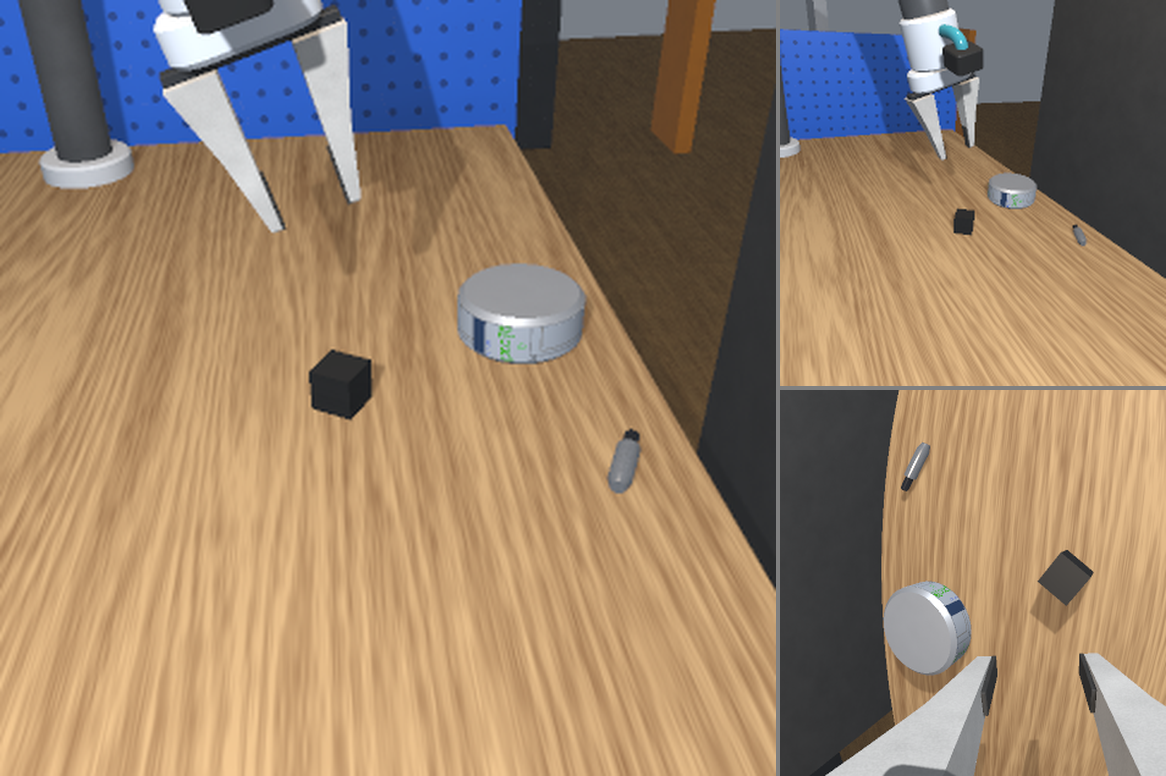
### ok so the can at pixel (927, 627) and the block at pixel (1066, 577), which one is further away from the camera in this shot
The can.

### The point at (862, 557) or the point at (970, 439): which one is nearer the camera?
The point at (970, 439).

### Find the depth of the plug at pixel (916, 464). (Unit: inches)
Approx. 10.5 in.

